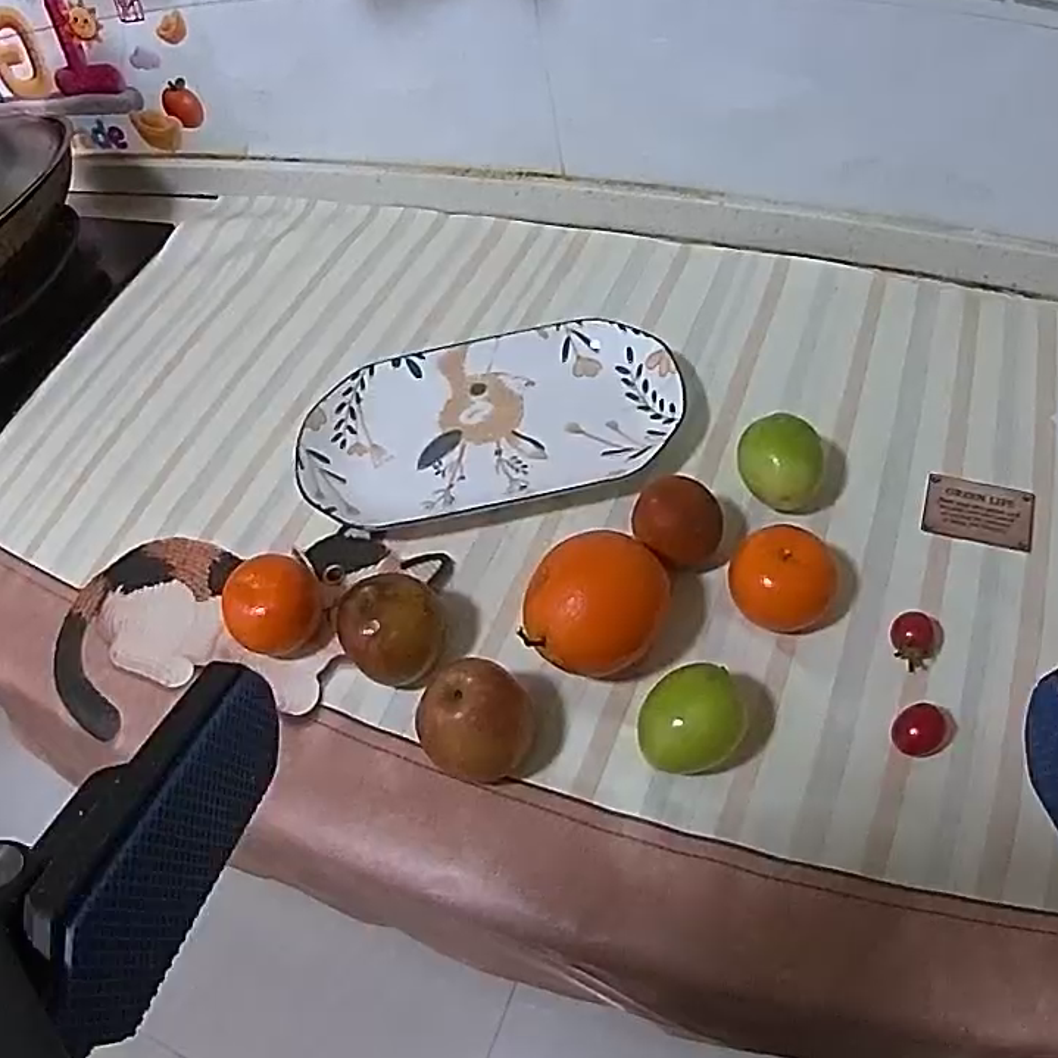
Physically speaking, which is wider, the white oval plate seen at x=480, y=424 or the green fruit seen at x=693, y=715?

white oval plate

Moving the white oval plate seen at x=480, y=424 horizontally to reach the green fruit seen at x=693, y=715: right or left?

right

Looking at the gripper camera image, is the tangerine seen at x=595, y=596 wider than 3 cm?

yes

As seen in the frame, should the tangerine be carried up or down to reach the white oval plate seen at x=480, y=424?

up

Which vertical direction in the image is the white oval plate seen at x=480, y=424 from the green fruit seen at x=693, y=715? Answer up or down.

up

